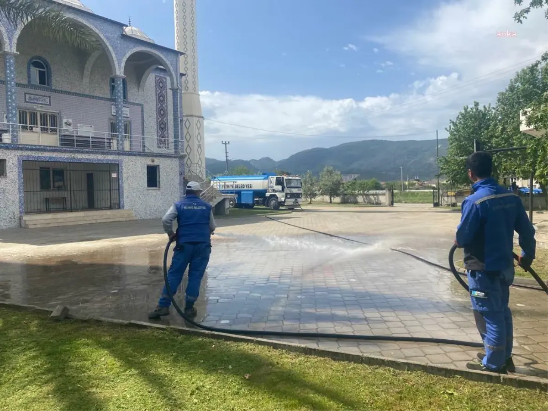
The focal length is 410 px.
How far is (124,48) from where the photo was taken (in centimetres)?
2361

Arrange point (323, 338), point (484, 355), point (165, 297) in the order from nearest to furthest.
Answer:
1. point (484, 355)
2. point (323, 338)
3. point (165, 297)

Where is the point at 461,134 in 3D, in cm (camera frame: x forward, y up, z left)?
(3262, 560, -1475)

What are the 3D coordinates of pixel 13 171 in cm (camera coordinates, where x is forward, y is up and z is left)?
(1848, 152, 1165)

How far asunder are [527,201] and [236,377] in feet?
113

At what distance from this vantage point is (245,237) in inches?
581

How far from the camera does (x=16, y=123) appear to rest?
18.8 metres

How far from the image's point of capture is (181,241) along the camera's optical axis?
5.27 meters

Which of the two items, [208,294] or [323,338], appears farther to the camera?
[208,294]

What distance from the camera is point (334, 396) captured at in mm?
3061

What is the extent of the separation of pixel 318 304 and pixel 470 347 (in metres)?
2.18

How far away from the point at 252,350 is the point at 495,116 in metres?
34.8

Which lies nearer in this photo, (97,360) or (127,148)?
(97,360)

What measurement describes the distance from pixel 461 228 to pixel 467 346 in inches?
54.2

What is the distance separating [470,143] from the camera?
32094 millimetres

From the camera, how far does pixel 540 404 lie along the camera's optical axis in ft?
9.57

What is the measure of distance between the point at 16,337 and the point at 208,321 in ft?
6.81

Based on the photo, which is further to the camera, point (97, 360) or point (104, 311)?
point (104, 311)

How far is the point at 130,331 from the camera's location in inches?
182

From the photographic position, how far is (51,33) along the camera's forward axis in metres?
9.84

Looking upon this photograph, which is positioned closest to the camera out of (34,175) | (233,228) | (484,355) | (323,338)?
(484,355)

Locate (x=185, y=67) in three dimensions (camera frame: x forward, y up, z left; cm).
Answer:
(3036, 1014, 652)

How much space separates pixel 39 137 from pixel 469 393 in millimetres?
22758
